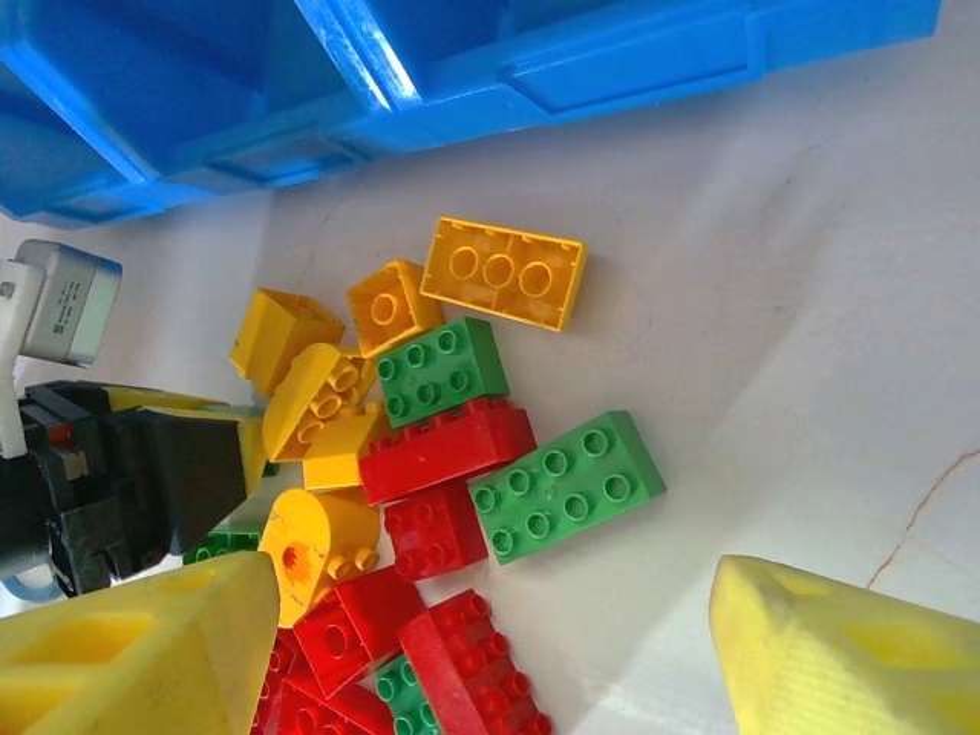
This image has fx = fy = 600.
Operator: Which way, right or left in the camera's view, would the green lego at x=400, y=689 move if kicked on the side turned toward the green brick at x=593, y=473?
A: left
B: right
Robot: A
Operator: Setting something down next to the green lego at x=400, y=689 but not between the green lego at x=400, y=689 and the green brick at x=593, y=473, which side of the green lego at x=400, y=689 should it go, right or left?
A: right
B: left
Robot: B
